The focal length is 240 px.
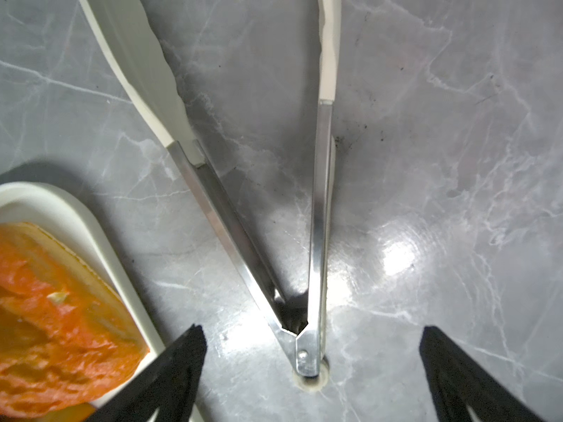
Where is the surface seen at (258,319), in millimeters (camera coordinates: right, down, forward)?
(-13, 65, 156)

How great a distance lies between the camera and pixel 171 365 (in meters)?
0.08

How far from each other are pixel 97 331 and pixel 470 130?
22.4 centimetres

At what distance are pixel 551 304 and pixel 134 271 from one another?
0.829 ft

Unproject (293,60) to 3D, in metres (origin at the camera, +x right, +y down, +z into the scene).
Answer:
(0.007, -0.073, 0.120)

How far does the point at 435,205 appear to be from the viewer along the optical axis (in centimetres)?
12.2

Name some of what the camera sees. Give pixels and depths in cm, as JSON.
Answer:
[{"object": "fake bread", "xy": [31, 310], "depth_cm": 14.5}, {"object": "white tray", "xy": [67, 212], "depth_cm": 14.9}]

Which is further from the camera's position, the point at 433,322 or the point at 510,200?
the point at 433,322

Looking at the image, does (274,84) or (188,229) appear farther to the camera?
(188,229)

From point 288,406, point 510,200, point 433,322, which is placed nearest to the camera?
point 510,200

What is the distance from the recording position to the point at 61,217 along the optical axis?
155mm

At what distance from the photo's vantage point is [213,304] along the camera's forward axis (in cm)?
15.9

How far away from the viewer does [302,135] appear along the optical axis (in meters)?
0.13

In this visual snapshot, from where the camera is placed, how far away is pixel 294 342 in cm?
13.4

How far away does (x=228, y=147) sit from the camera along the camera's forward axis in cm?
13.6

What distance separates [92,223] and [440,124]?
0.20 m

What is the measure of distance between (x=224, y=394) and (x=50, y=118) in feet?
0.63

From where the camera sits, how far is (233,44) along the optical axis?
0.12 meters
